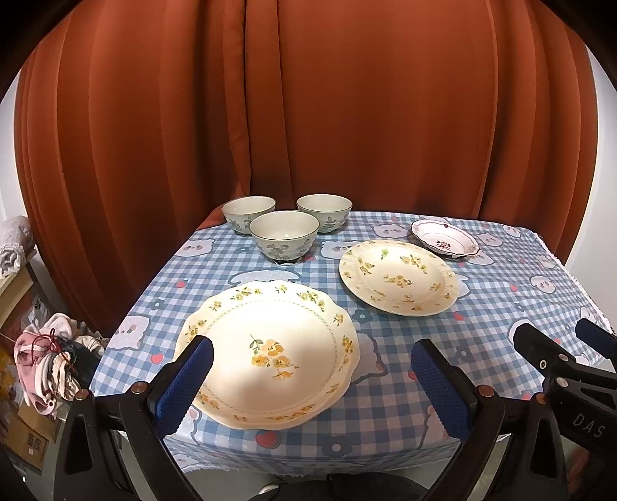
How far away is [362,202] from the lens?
0.65m

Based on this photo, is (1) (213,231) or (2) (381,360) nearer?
(2) (381,360)

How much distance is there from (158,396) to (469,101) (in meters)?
0.81

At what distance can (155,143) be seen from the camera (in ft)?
1.55

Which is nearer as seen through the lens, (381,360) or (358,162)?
(381,360)

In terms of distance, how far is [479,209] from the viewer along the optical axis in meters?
0.65

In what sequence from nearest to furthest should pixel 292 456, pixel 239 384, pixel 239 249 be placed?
pixel 292 456 < pixel 239 384 < pixel 239 249

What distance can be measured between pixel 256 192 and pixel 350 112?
12.99 inches

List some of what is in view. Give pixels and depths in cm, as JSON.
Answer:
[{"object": "orange curtain", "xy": [309, 116], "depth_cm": 49.9}, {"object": "red flower", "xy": [444, 241], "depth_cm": 52.4}]

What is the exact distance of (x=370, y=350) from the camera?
287 mm

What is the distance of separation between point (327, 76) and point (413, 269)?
1.620ft

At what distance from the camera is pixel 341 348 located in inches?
10.36

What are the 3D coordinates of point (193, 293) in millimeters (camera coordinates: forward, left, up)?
(371, 202, -42)

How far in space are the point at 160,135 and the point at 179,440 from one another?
2.154 feet

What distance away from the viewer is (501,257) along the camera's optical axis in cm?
48.7

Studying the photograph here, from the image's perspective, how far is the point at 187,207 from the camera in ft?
1.97

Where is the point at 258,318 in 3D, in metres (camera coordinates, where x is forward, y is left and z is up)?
(0.319, 0.073, -0.068)

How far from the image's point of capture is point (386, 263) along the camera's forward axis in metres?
0.43
